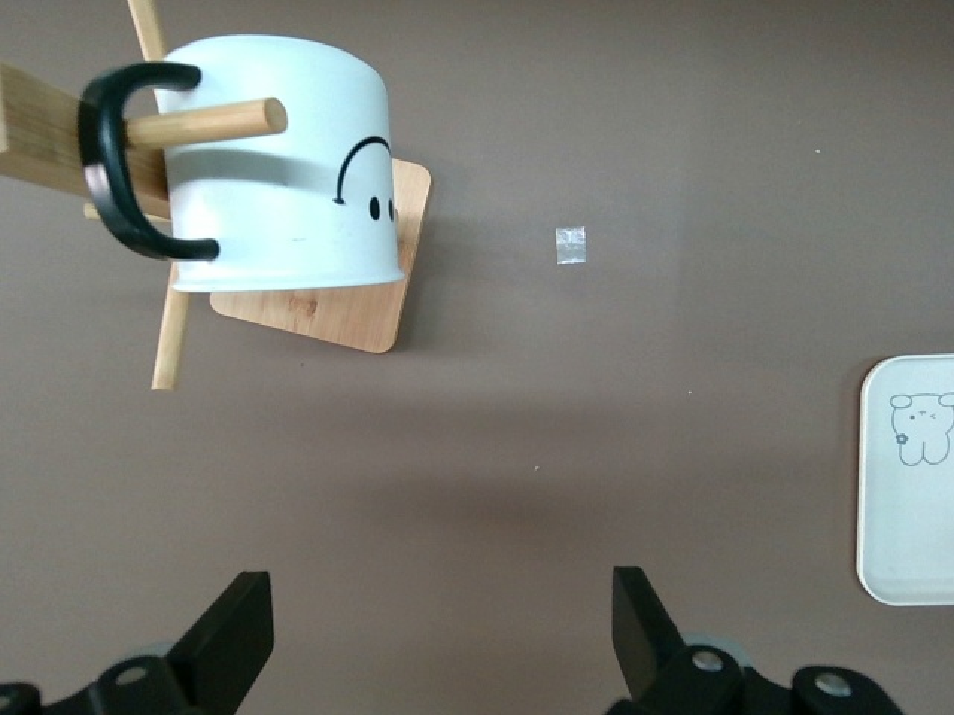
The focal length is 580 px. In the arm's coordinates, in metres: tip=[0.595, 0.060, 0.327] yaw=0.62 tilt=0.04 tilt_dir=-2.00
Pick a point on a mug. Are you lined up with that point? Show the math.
Mug: pixel (289, 209)
Spot straight below the gripper: (484, 393)
Gap right in the picture ≈ -0.057 m
Gap up in the picture ≈ 0.113 m
Picture right, in the arm's axes = (cos(yaw), sin(yaw)) = (cos(0.62), sin(0.62)) = (0.814, 0.581)
Picture up, in the arm's axes = (-sin(yaw), cos(yaw)) = (-0.581, 0.814)
Move = gap right × picture right + gap up × picture up = -0.057 × (0.814, 0.581) + 0.113 × (-0.581, 0.814) = (-0.112, 0.059) m
Goal = tip + move = (0.595, 0.060) + (-0.112, 0.059) = (0.483, 0.119) m
Length of the move = √((-0.112)² + 0.059²) = 0.127 m
Lined up (within 0.02 m)? 0.127 ≥ 0.02, so no
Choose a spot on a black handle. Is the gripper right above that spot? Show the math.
Black handle: pixel (100, 122)
Spot straight below the gripper: (484, 393)
Gap right in the picture ≈ -0.100 m
Gap up in the picture ≈ 0.135 m
Picture right, in the arm's axes = (cos(yaw), sin(yaw)) = (cos(0.62), sin(0.62)) = (0.814, 0.581)
Picture up, in the arm's axes = (-sin(yaw), cos(yaw)) = (-0.581, 0.814)
Move = gap right × picture right + gap up × picture up = -0.100 × (0.814, 0.581) + 0.135 × (-0.581, 0.814) = (-0.160, 0.052) m
Goal = tip + move = (0.595, 0.060) + (-0.160, 0.052) = (0.435, 0.112) m
Length of the move = √((-0.160)² + 0.052²) = 0.168 m
Lined up (within 0.02 m)? 0.168 ≥ 0.02, so no
